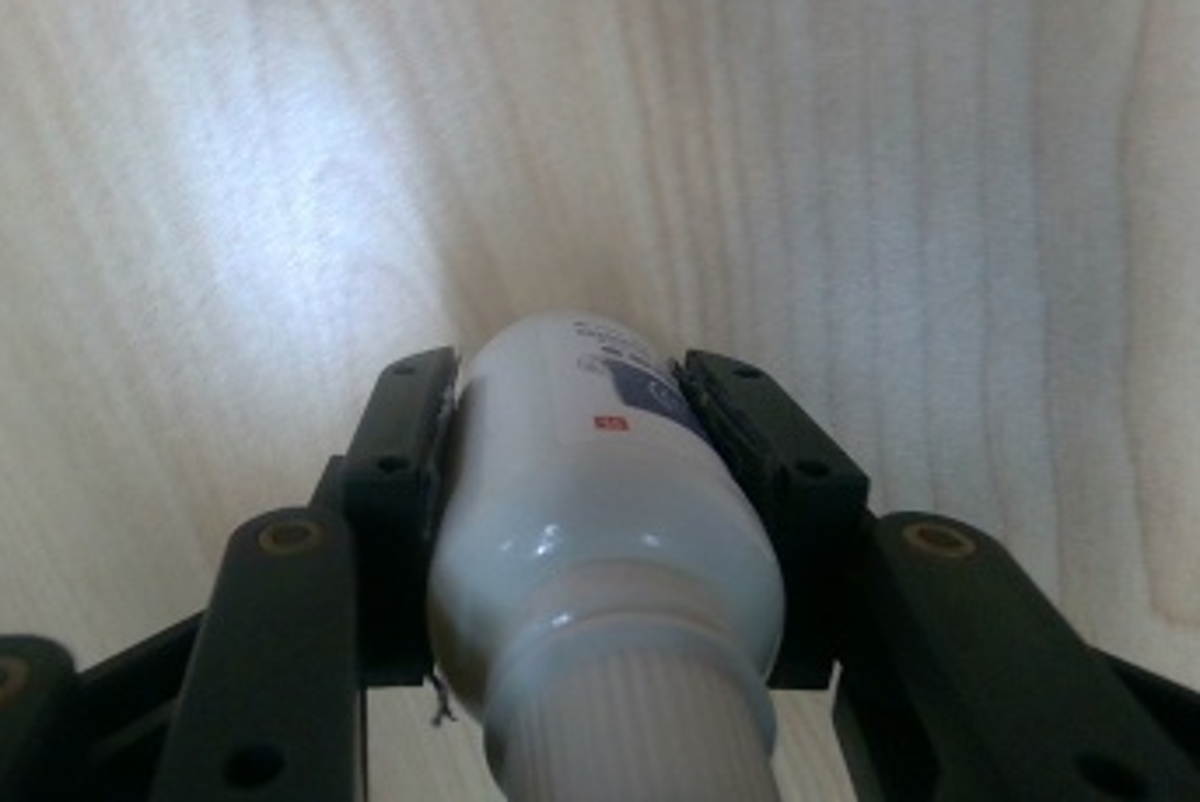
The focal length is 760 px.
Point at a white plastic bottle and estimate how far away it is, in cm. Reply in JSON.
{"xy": [603, 614], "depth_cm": 6.0}
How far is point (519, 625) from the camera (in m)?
0.06
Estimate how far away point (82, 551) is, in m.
0.14
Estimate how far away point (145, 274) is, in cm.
12.2
